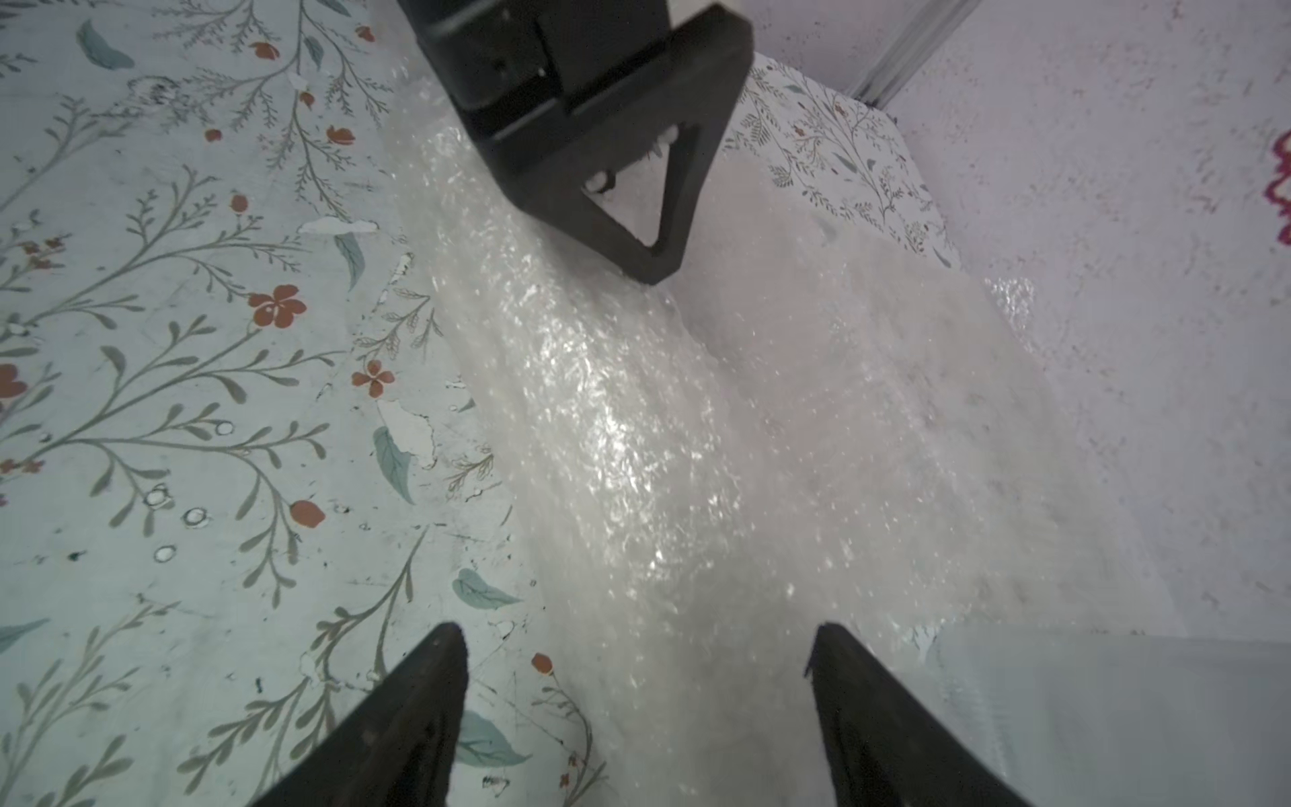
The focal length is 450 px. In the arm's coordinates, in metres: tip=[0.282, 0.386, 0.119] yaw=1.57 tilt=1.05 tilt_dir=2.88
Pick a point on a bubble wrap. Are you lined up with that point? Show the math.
Bubble wrap: at (863, 376)
Where the gripper would land, going straight down: (535, 663)
Error right in the image ≈ 0.219 m
Error up in the image ≈ 0.176 m
Image right, in the arm's axes = (cos(yaw), sin(yaw)) = (cos(1.57), sin(1.57)) = (0.001, 1.000)
Image up, in the arm's axes = (-sin(yaw), cos(yaw)) = (-1.000, 0.001)
Move = error right × image right + error up × image up = 0.219 × (0.001, 1.000) + 0.176 × (-1.000, 0.001) = (-0.176, 0.219) m
New position = tip + move = (0.282, 0.386) + (-0.176, 0.219) = (0.106, 0.605) m
Length of the move = √((-0.176)² + 0.219²) = 0.281 m
Lined up (within 0.02 m)? 0.281 ≥ 0.02, so no
